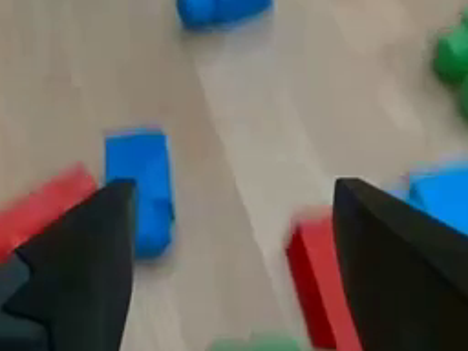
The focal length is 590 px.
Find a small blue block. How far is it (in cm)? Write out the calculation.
Location: (136, 148)
Endpoints: (133, 130), (144, 256)
Span in the image = √((144 - 133)² + (256 - 130)²) = 126 px
True span ≈ 6.3 cm
Depth = focal length · true span / span in the image = 590 · 6.3 / 126 = 29.5 cm
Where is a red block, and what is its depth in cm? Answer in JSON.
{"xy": [11, 225], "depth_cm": 28.0}
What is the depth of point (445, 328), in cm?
6.9
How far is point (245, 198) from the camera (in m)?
0.31
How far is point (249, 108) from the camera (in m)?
0.34
